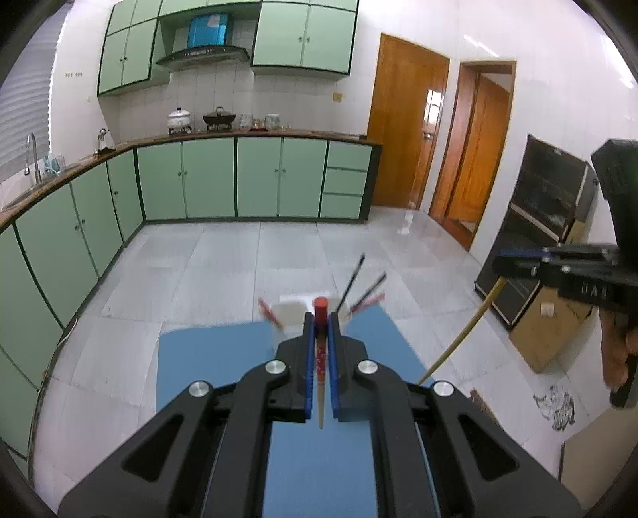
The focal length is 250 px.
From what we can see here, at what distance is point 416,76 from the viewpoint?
1.938 m

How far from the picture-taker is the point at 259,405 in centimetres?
6.0

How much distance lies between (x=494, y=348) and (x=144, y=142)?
2.963 meters

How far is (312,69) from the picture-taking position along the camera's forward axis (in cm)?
150.0

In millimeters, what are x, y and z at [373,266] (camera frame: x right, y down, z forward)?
(375, 37, 1729)

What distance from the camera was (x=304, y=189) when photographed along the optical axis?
6.554ft

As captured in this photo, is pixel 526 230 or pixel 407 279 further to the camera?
pixel 407 279

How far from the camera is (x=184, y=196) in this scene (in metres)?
1.823

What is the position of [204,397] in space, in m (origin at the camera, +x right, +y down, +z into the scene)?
(-0.036, 0.042, 0.061)

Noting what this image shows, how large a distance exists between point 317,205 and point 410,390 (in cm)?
209.5

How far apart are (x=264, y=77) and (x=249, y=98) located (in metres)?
0.258

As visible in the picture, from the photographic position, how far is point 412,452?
0.043 metres

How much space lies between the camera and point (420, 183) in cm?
271.3

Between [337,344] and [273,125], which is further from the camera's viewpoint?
[273,125]

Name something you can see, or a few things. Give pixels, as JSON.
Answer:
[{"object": "red-topped wooden chopstick", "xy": [320, 359]}]

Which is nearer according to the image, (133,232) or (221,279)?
(221,279)

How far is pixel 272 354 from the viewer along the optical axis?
0.487 metres

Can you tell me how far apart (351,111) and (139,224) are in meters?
2.292
